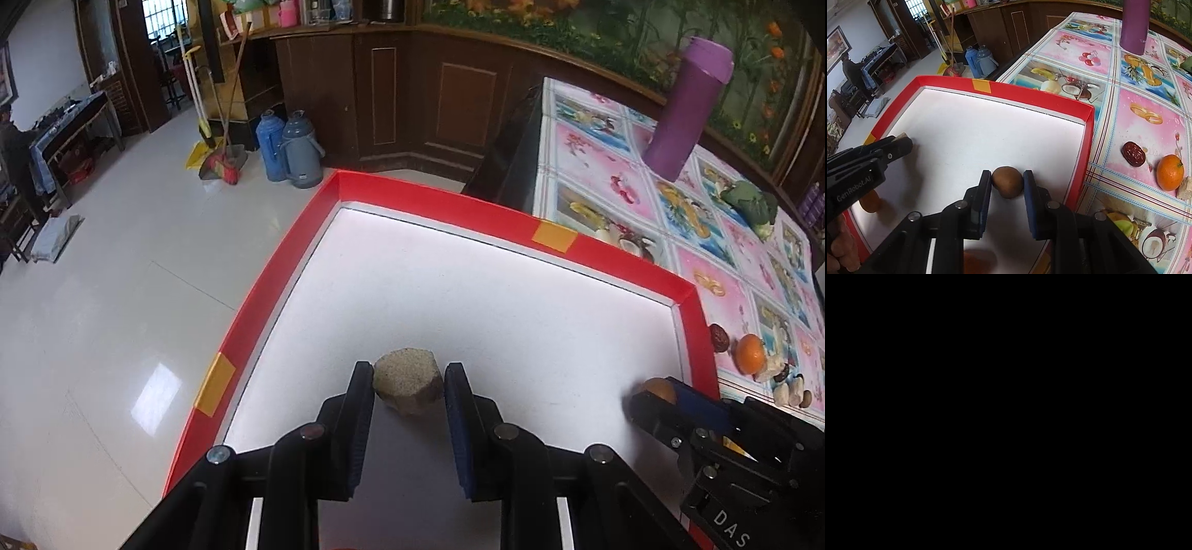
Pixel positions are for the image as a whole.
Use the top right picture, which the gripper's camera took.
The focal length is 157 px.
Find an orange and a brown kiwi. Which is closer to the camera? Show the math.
Orange: pixel (973, 268), depth ≈ 9.2 cm
Brown kiwi: pixel (1007, 181), depth ≈ 11.2 cm
Compare the depths: 9.2 < 11.2
Answer: orange
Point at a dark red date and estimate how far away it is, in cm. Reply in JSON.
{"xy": [1133, 153], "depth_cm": 11.0}
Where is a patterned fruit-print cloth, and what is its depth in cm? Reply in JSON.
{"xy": [1140, 126], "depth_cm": 13.4}
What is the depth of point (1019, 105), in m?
0.171
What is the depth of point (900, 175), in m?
0.152
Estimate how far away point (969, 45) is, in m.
1.755
